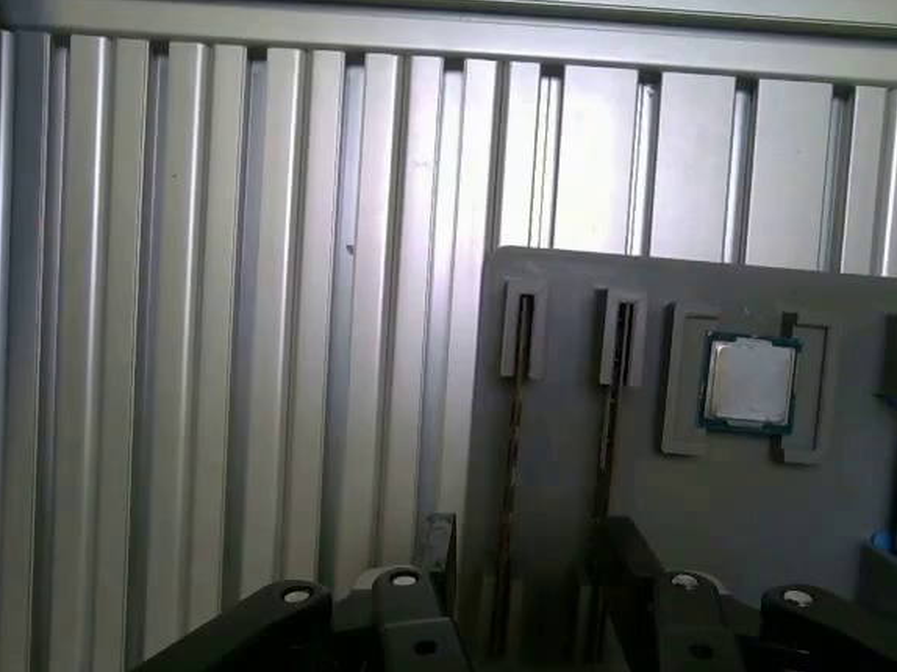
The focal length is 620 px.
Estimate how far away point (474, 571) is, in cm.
24.3
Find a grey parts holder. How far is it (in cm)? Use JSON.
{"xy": [757, 511], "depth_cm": 24.2}
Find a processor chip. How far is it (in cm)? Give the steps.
Pixel: (746, 386)
Edges: (744, 431), (752, 336)
Apparent size = √((752 - 744)² + (431 - 336)²) = 95 px
Actual size ≈ 3.6 cm
Distance = focal length × actual size / apparent size = 620 × 3.6 / 95 = 23.5 cm
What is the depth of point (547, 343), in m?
0.240
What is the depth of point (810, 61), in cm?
24.1
